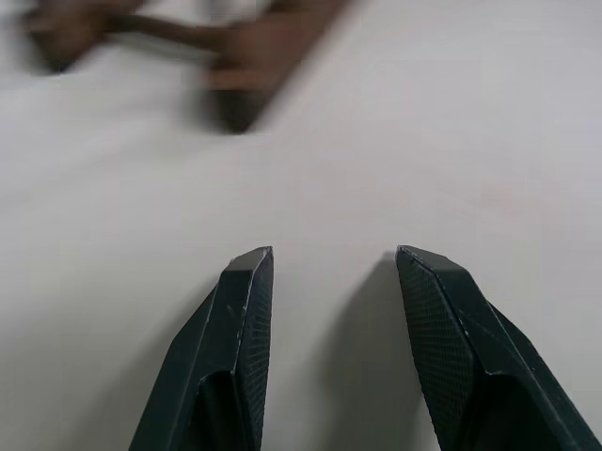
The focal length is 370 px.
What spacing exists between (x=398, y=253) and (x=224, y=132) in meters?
0.07

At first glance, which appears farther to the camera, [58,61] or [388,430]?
[58,61]

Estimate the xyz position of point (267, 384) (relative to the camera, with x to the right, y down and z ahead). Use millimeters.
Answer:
(-8, 38, 88)

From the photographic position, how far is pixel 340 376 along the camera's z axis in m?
0.09

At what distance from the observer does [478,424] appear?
0.06m

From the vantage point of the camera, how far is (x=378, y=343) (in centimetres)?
9.1

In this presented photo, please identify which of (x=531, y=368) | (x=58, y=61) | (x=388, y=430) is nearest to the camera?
(x=531, y=368)

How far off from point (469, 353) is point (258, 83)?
11.8 cm

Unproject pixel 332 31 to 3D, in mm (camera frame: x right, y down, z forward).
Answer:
(14, -90, 169)

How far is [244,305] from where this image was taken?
0.07 meters

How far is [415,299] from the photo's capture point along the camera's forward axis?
0.303 ft

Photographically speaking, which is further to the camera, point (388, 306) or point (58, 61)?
point (58, 61)

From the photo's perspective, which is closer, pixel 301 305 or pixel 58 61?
pixel 301 305

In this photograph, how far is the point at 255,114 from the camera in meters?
0.14

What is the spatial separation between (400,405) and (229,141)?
0.10 m

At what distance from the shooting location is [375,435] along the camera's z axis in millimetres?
80

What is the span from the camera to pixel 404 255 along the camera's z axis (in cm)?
10.1

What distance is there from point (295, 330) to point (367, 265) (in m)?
0.03

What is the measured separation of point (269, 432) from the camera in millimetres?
82

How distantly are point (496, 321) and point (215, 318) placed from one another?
0.05 m

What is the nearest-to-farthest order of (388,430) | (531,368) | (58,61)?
1. (531,368)
2. (388,430)
3. (58,61)

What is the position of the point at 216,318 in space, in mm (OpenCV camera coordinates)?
(-16, 17, 69)
